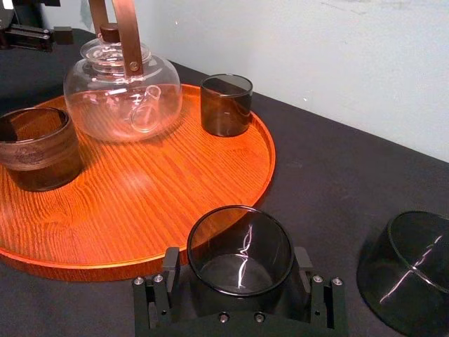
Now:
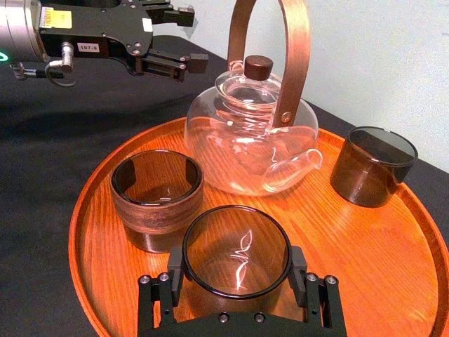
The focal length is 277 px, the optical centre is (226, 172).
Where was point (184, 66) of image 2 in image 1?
[47, 37]
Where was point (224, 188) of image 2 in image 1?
[107, 138]
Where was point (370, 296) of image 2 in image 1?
[217, 191]
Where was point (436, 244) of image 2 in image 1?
[270, 151]
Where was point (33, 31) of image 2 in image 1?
out of view
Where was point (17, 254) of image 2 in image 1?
out of view
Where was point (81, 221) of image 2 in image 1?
out of view
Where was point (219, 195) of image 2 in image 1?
[104, 146]
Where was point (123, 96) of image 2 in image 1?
[18, 83]
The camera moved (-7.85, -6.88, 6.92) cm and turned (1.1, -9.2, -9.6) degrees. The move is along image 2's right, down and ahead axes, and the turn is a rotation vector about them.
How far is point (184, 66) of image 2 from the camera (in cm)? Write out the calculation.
Same point in image 1: (47, 37)
Lens distortion: small
With the camera's turn undone = (47, 37) rotated by (-1.1, 9.2, 9.6) degrees = (127, 32)
Parallax in x = 127 − 184 = -57 px
Pixels from centre = 127 − 226 = -99 px
Depth = (focal length × move right − pixels from centre × move ahead) / parallax = (277 × (-7.85) − (-99) × 6.92) / (-57) = (-2174.45 − (-685.08)) / (-57) = -1489.37 / (-57) = 26.1 cm
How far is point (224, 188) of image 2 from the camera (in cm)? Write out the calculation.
Same point in image 1: (107, 138)
Lens distortion: small
With the camera's turn undone = (107, 138) rotated by (-1.1, 9.2, 9.6) degrees = (163, 130)
Parallax in x = 163 − 224 = -61 px
Pixels from centre = 163 − 226 = -63 px
Depth = (focal length × move right − pixels from centre × move ahead) / parallax = (277 × (-7.85) − (-63) × 6.92) / (-61) = (-2174.45 − (-435.96)) / (-61) = -1738.49 / (-61) = 28.5 cm
